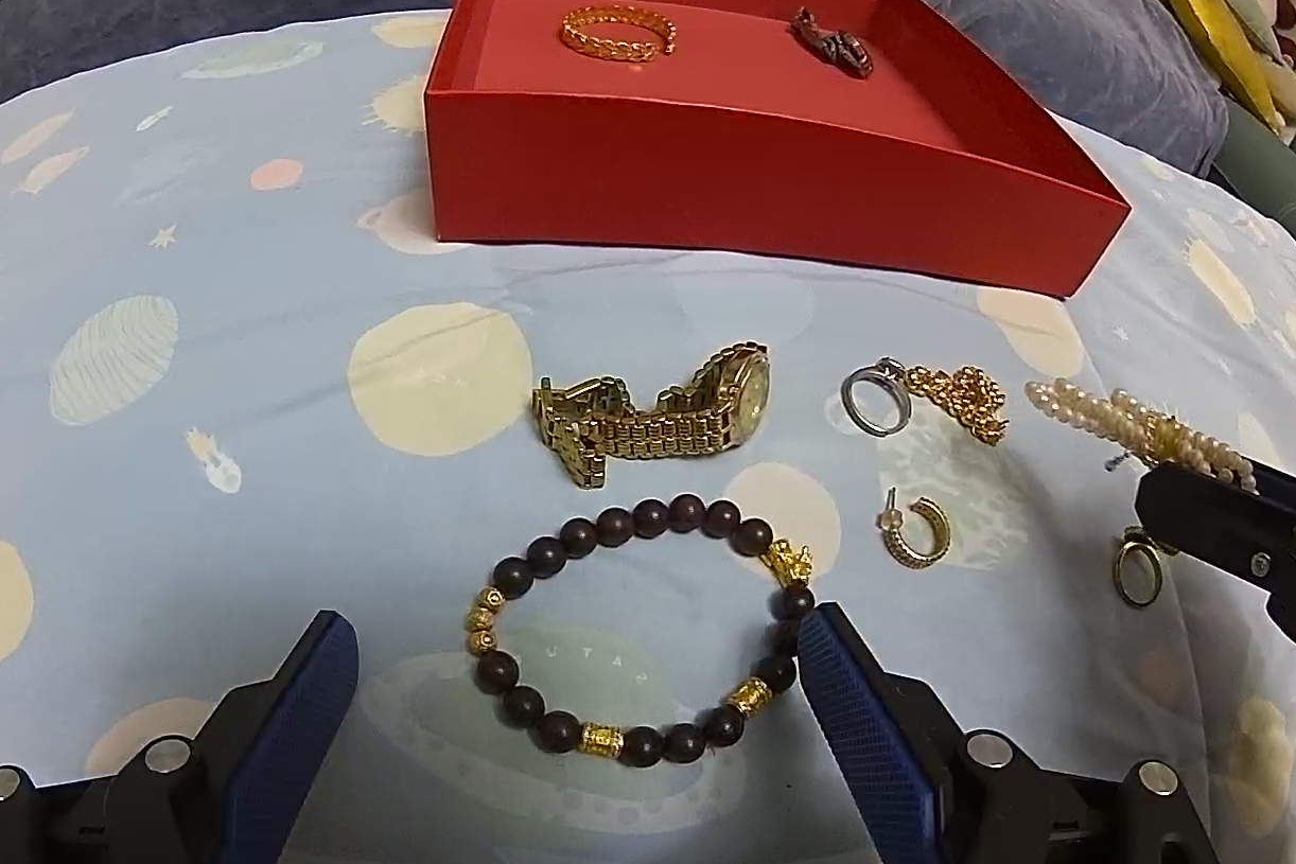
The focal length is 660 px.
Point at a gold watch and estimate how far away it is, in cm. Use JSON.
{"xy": [660, 419], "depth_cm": 14.6}
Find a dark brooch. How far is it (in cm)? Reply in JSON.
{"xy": [832, 45], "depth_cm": 29.1}
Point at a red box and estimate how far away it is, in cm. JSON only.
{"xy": [746, 201], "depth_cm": 17.6}
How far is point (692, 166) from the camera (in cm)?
16.6
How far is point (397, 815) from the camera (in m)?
0.104
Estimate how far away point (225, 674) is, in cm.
11.5
